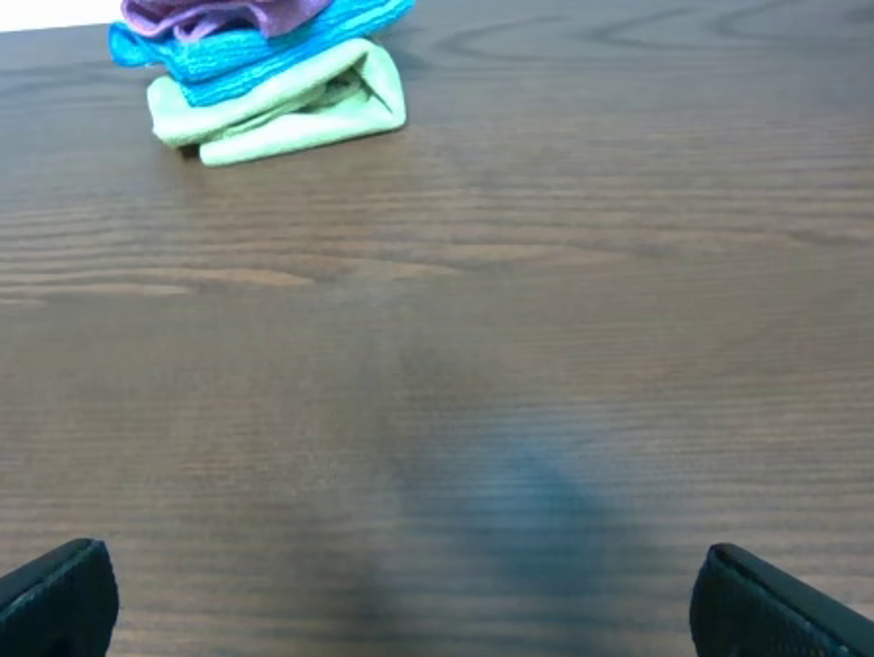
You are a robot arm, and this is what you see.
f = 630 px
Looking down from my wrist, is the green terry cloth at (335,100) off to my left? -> Yes.
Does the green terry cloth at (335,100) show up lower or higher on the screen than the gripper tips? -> Higher.
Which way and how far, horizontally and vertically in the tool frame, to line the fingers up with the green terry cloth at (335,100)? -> 3.8 cm left, 4.0 cm up.
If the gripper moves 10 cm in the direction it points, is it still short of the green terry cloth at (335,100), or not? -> Yes.
